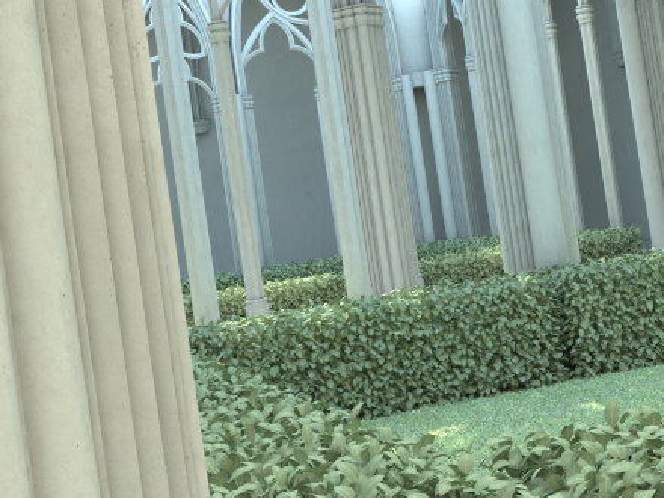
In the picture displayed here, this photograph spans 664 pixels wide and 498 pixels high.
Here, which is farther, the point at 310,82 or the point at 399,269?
the point at 310,82

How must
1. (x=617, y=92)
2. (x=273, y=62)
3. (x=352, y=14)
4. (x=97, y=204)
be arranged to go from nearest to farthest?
(x=97, y=204), (x=352, y=14), (x=617, y=92), (x=273, y=62)

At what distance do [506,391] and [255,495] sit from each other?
712cm

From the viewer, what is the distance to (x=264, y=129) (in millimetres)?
28552

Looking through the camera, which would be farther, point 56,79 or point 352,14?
point 352,14

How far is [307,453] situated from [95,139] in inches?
79.0

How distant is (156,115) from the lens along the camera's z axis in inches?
90.0

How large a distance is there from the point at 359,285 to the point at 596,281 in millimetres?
1939

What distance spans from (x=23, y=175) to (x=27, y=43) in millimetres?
207

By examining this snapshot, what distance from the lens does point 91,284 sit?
2.15 m

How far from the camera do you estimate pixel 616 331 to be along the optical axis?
1051cm

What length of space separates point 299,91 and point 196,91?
225 centimetres

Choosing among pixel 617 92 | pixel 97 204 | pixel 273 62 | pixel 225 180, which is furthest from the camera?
pixel 273 62

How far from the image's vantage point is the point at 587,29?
18468 mm

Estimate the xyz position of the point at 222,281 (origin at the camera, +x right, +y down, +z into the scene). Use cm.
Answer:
(-186, 54, 2297)

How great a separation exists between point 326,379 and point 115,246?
7.85 metres

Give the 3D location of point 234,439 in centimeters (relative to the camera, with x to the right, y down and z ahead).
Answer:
(-31, 60, 431)

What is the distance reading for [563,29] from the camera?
28.8 m

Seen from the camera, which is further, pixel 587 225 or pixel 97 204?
pixel 587 225

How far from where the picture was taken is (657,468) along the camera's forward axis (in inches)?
122

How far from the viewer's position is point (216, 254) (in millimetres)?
28272

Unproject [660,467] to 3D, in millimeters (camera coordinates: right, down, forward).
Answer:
(757, 502, 3097)

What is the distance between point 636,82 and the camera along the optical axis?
16775mm
